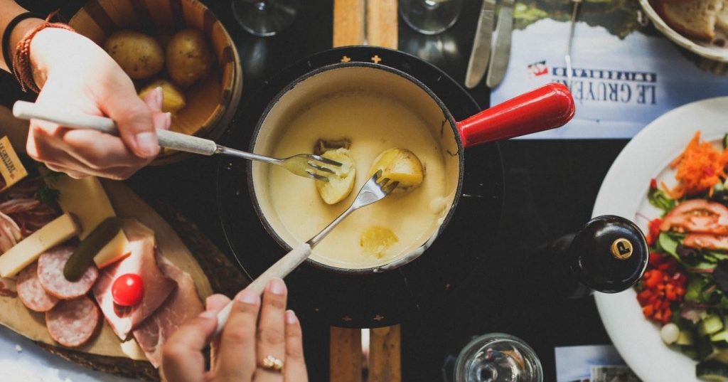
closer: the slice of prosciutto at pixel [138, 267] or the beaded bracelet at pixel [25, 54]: the beaded bracelet
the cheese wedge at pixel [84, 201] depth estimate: 0.718 m
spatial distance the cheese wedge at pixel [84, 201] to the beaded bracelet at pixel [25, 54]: 0.185 m
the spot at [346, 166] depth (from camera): 0.630 m
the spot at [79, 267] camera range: 0.704 m
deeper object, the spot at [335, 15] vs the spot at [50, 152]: the spot at [335, 15]
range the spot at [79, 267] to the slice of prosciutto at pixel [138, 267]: 0.063 m
